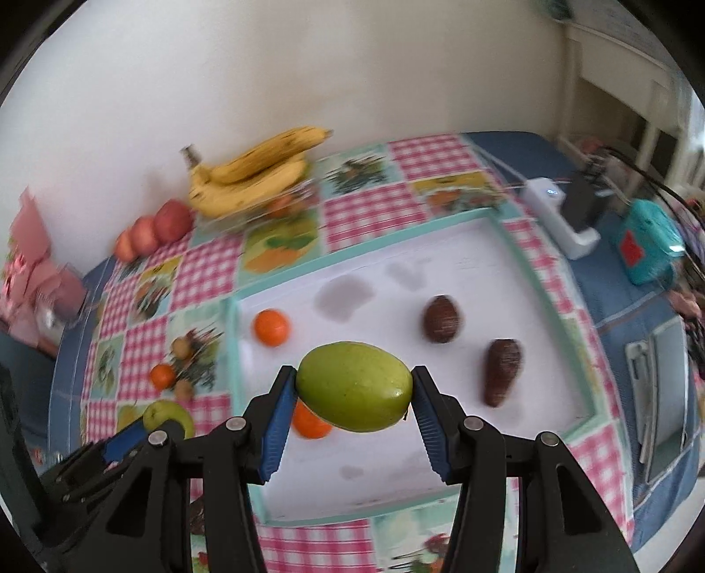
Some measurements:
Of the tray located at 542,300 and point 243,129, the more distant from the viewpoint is point 243,129.
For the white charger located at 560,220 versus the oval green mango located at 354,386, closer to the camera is the oval green mango.
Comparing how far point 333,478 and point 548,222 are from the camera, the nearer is point 333,478.
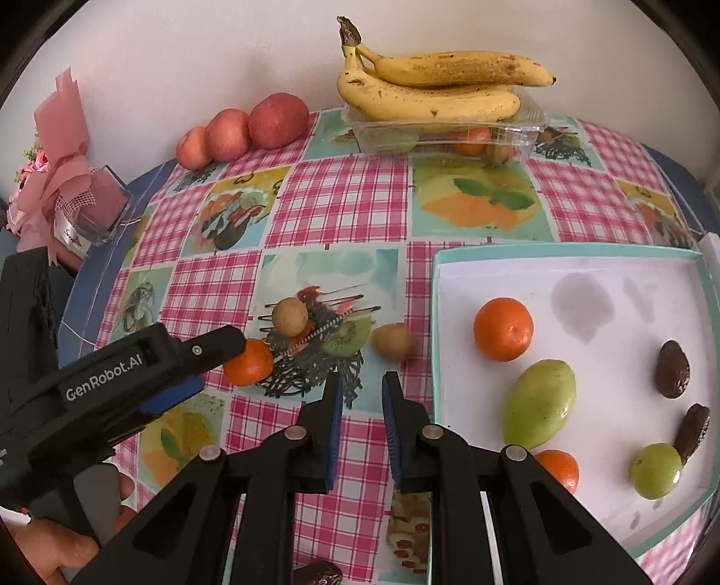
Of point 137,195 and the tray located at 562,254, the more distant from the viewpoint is point 137,195.
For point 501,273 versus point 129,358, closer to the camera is point 129,358.
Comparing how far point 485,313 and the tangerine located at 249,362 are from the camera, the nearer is point 485,313.
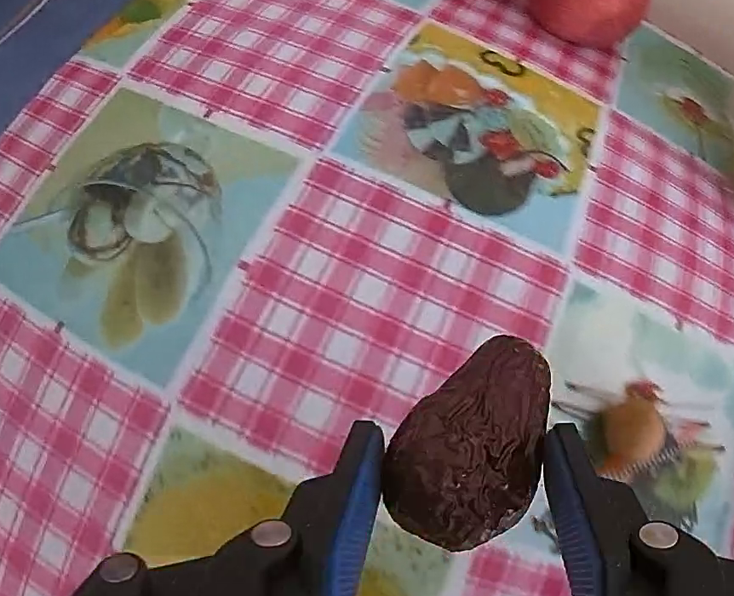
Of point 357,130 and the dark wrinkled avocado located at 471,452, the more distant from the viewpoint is point 357,130.
